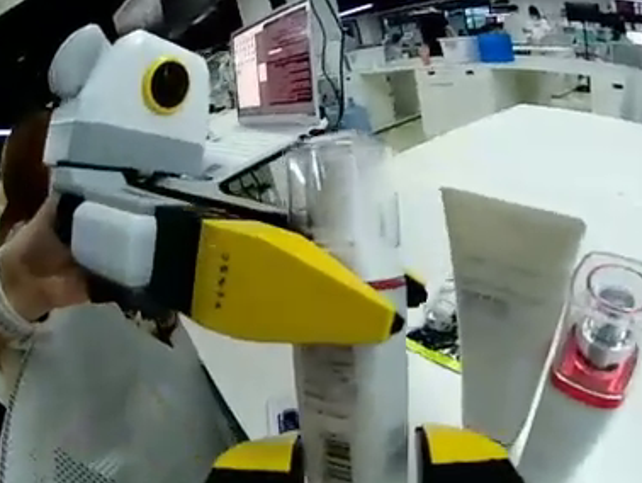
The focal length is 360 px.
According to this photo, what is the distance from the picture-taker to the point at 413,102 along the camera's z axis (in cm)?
349.6

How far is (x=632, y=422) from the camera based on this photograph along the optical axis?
6.26 inches

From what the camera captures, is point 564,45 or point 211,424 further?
point 564,45

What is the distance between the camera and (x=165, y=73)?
0.134 m

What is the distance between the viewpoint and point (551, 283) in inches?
4.32

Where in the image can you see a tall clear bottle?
(345,357)

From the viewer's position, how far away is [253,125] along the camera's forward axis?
790 mm

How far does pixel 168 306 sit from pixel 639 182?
67.7 centimetres

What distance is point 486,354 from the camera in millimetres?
148

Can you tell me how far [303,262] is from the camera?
75 millimetres

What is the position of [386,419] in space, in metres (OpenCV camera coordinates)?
(0.017, 0.050, 0.090)

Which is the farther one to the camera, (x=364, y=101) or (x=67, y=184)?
(x=364, y=101)

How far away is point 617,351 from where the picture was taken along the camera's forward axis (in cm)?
9.3

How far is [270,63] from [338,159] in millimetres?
670

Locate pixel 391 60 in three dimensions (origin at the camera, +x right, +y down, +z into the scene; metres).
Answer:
(0.709, -1.982, 3.471)

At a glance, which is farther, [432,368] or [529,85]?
[529,85]

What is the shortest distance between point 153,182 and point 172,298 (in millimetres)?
84

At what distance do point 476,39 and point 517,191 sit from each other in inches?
102.07
